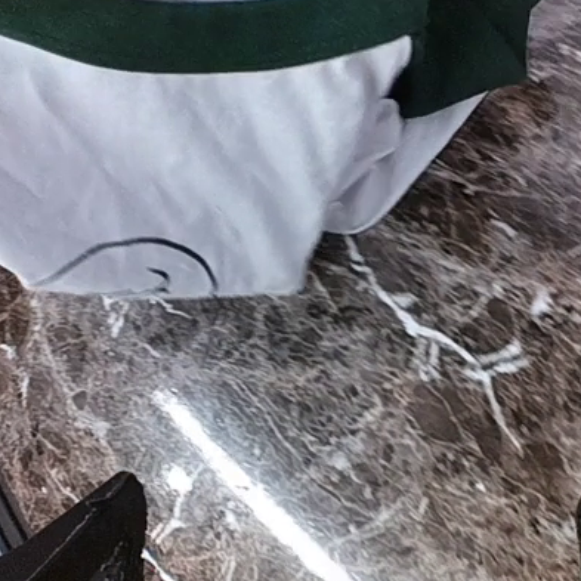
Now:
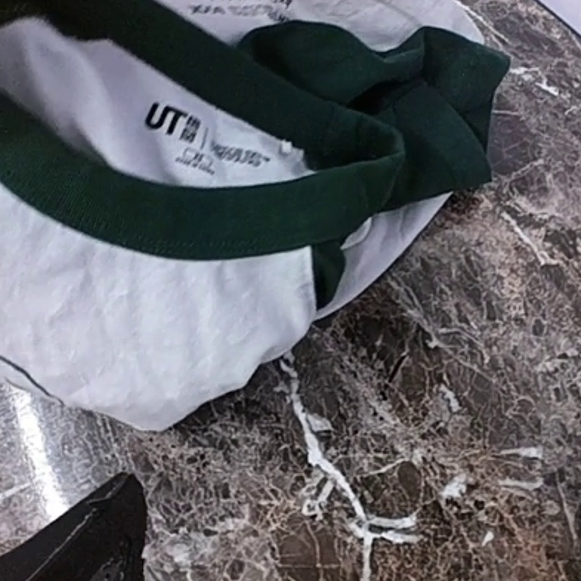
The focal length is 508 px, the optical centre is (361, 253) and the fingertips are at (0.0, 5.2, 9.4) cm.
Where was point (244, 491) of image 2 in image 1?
[368, 383]
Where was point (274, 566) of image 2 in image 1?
[418, 436]
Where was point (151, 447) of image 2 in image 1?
[282, 384]
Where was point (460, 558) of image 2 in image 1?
[573, 363]
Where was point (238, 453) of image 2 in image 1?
[351, 354]
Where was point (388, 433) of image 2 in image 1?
[464, 281]
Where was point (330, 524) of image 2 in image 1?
[448, 379]
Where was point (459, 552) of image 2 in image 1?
[569, 358]
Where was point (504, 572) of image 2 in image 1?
out of view
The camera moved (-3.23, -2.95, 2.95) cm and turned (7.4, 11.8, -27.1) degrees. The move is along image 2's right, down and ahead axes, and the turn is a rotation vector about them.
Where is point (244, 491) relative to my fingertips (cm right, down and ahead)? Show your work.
In image 1: (368, 383)
Lens distortion: too large to triangulate
Depth ~ 22.1 cm
Right of the camera ~ -5.6 cm
Down from the camera ~ 11.4 cm
From the fingertips = (right, down, depth) - fingertips = (-5.6, 11.4, 22.1) - (0.0, 5.2, 9.4) = (-5.6, 6.2, 12.7) cm
Between the fingers? no
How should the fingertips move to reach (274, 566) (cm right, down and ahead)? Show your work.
In image 1: (418, 436)
Lens distortion: too large to triangulate
Depth ~ 20.4 cm
Right of the camera ~ -4.1 cm
Down from the camera ~ 14.6 cm
From the fingertips = (right, down, depth) - fingertips = (-4.1, 14.6, 20.4) - (0.0, 5.2, 9.4) = (-4.1, 9.4, 11.0) cm
Between the fingers? no
